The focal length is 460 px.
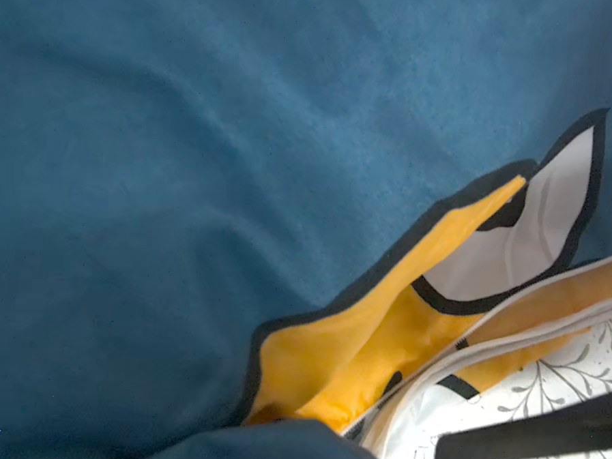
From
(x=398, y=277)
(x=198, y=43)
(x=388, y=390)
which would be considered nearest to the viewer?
(x=198, y=43)

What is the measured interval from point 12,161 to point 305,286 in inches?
2.65

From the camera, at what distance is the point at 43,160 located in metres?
0.111

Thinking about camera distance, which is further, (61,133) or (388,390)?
(388,390)

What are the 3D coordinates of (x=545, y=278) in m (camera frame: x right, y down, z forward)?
(0.115, 0.022, 0.201)

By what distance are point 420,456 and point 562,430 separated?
0.089 meters

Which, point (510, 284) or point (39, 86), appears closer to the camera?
point (39, 86)

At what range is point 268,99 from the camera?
0.363 feet

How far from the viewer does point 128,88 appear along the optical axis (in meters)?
0.110

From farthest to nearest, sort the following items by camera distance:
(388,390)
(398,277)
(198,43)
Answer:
(388,390), (398,277), (198,43)

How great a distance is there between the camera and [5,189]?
112mm

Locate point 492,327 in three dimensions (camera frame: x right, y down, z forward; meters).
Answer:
(0.085, 0.042, 0.195)

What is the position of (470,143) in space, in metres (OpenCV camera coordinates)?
(0.045, -0.022, 0.120)

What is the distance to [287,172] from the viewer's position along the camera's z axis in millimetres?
115

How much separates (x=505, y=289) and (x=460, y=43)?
4.70 inches

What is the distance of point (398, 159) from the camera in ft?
0.386

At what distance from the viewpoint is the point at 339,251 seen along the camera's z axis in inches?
4.84

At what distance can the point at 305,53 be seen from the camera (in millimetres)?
111

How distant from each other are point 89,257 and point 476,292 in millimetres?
148

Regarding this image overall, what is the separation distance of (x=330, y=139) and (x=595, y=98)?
101mm

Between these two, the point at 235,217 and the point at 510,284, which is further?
the point at 510,284

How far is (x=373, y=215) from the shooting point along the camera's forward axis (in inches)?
4.73

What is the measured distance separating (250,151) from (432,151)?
46 millimetres
